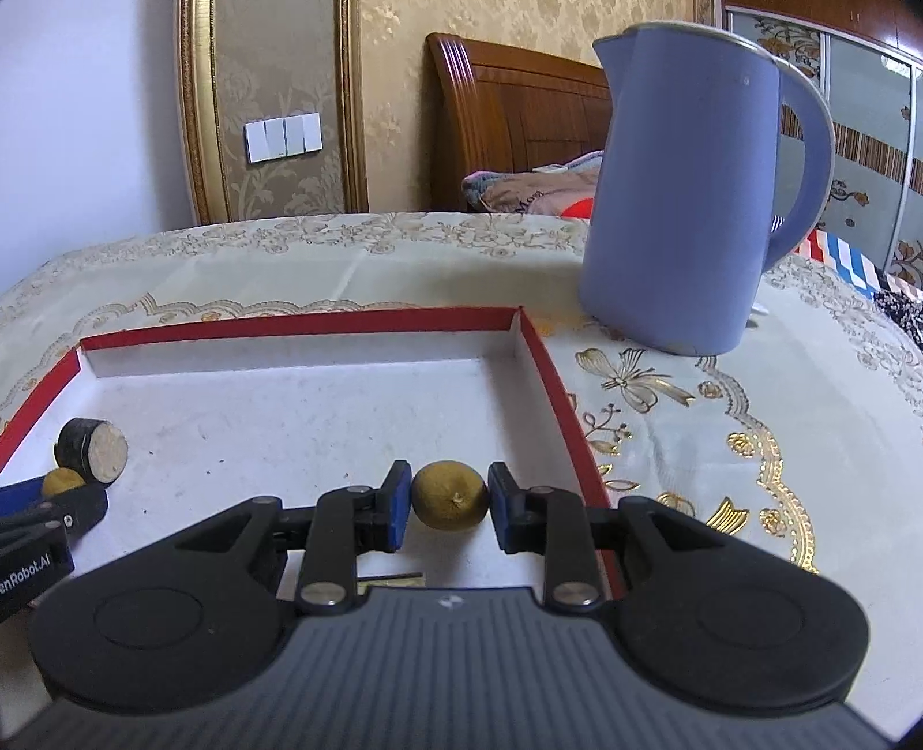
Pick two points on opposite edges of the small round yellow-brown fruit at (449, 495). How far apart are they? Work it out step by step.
Actual size ≈ 2.3 cm
Endpoints: (447, 460), (452, 532)
Size in the image = √((452 - 447)² + (532 - 460)²) = 72 px
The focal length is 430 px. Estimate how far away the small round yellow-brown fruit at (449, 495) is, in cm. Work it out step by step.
Distance from the camera = focal length × actual size / size in the image = 430 × 2.3 / 72 = 13.7 cm
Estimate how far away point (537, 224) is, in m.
0.504
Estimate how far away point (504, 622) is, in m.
0.052
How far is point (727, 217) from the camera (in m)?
0.230
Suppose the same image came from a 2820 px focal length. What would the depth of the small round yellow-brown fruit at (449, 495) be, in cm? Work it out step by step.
Distance from the camera = focal length × actual size / size in the image = 2820 × 2.3 / 72 = 90.1 cm
